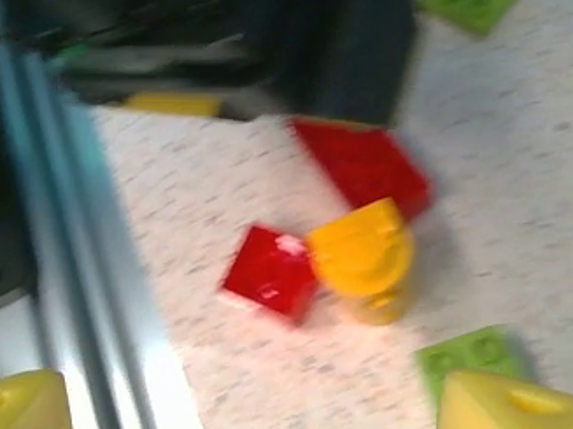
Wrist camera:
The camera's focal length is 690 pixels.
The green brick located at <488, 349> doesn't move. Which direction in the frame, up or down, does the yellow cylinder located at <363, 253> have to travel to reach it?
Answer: Down.
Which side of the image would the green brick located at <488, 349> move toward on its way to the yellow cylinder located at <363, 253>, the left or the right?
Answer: Left.
